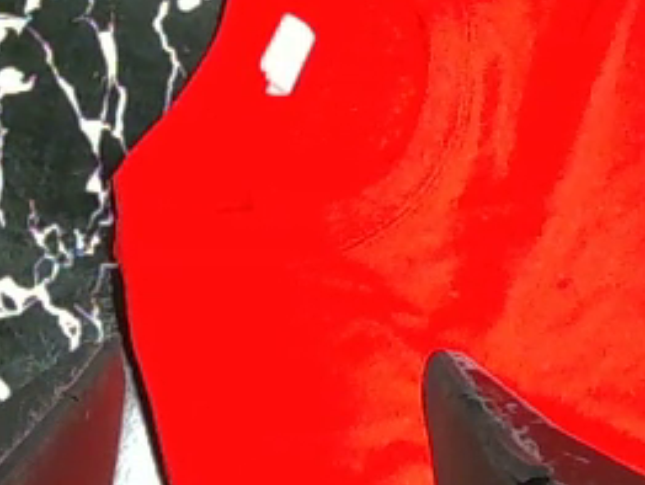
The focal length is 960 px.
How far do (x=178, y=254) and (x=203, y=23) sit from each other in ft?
0.302

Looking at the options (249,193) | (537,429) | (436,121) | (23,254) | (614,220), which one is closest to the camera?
(537,429)

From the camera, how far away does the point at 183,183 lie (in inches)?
14.04

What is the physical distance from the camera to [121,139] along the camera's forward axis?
0.355m

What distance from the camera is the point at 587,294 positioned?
0.418 m

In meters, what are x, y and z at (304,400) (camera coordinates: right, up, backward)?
(-0.007, -0.060, -0.363)

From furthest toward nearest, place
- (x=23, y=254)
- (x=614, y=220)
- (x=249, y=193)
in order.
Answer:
(x=614, y=220) → (x=249, y=193) → (x=23, y=254)

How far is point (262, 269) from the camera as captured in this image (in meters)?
0.364

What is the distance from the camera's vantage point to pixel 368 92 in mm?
389

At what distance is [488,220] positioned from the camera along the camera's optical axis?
402 mm

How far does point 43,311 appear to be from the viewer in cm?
33.7

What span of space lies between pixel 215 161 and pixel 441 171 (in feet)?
0.313

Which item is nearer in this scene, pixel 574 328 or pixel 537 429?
pixel 537 429

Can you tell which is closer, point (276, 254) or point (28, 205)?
point (28, 205)

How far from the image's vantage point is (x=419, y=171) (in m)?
0.392

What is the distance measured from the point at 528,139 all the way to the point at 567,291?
0.067m

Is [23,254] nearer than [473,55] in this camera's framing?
Yes

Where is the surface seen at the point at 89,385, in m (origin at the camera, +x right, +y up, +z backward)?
(-0.031, -0.019, -0.125)

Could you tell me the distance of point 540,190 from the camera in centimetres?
41.3

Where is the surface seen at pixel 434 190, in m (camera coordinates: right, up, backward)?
(0.045, 0.021, -0.394)

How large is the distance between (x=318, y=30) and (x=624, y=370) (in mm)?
196

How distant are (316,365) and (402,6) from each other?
0.153 meters

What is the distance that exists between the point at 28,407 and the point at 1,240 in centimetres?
23.7
